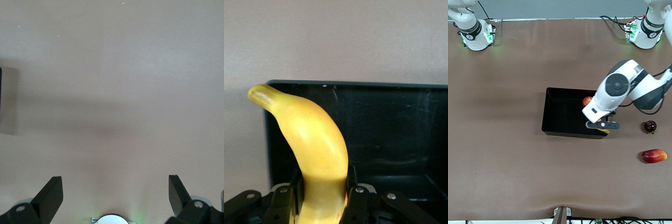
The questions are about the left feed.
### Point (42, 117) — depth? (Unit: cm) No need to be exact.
It's roughly 70 cm from the lens.

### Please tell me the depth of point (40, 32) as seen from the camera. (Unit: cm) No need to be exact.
Depth: 64 cm.

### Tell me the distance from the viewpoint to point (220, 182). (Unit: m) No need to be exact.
Close to 0.66 m.

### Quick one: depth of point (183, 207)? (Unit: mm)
It's roughly 110 mm from the lens.

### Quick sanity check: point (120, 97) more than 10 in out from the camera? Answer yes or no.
yes

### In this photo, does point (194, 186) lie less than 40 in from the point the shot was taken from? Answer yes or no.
yes

